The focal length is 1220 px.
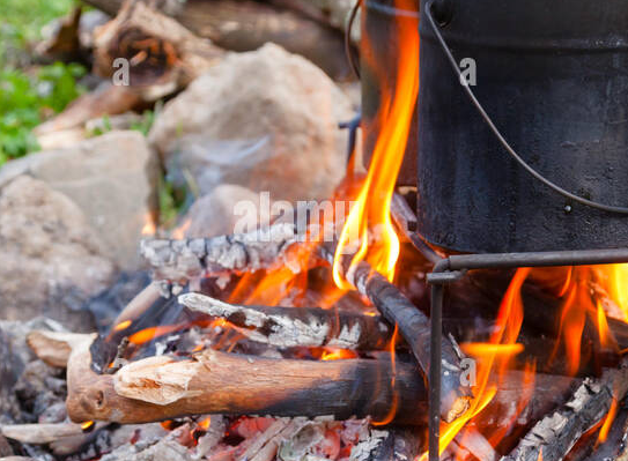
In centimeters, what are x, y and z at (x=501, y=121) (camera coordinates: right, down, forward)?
(40, -23, 261)

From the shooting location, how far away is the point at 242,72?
4876 millimetres

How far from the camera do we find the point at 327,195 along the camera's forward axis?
4.69 m

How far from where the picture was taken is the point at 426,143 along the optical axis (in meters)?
2.82

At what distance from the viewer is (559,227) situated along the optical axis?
262cm

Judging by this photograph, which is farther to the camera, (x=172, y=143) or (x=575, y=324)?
(x=172, y=143)

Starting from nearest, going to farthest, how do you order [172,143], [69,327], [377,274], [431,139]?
[431,139], [377,274], [69,327], [172,143]

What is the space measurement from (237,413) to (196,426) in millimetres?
332

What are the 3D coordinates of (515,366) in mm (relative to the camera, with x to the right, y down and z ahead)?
(510, 347, 3102)

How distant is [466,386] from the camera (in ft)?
9.43

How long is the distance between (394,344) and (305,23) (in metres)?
2.83

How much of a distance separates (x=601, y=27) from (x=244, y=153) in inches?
93.2

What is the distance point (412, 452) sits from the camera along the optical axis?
9.66 ft

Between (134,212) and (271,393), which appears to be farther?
(134,212)

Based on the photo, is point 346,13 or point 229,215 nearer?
point 229,215

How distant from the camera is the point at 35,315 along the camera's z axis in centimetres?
418

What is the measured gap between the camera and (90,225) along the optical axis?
181 inches

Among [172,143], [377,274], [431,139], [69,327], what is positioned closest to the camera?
[431,139]

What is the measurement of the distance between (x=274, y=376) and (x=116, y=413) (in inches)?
15.5

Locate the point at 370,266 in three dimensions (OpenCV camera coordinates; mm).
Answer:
(154, 99, 3349)

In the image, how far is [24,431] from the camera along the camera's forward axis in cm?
340

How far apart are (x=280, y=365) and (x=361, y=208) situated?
0.63m

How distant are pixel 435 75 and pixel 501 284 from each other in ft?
2.48
